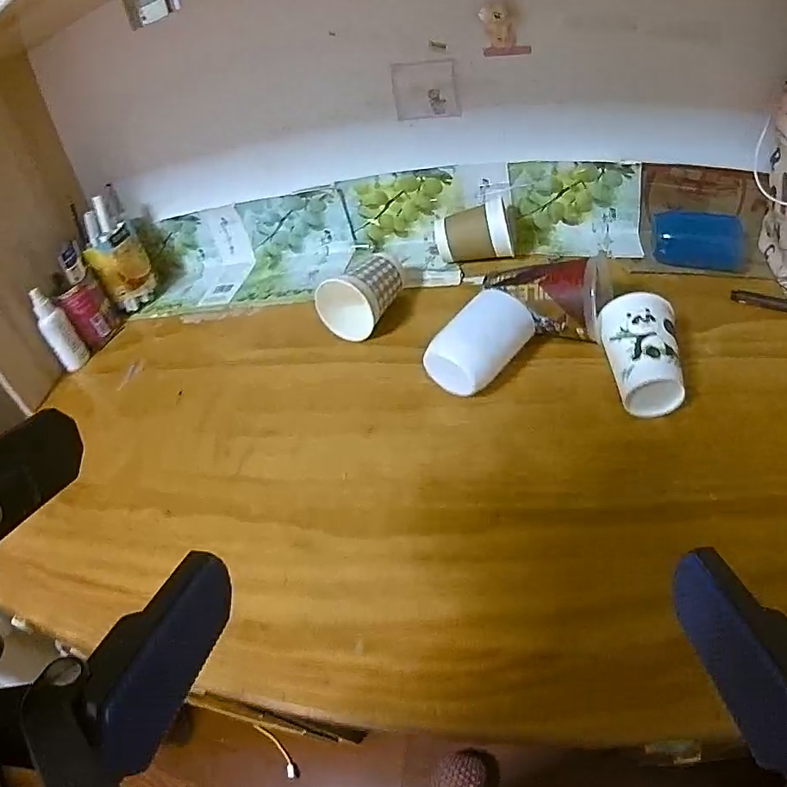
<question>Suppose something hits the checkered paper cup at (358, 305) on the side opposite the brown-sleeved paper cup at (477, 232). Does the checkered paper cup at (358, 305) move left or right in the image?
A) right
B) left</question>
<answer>A) right</answer>
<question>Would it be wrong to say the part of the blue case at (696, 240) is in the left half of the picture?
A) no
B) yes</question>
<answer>B) yes</answer>
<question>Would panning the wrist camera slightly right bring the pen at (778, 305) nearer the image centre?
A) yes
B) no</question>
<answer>A) yes</answer>
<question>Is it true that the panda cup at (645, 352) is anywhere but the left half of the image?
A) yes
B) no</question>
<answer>A) yes</answer>
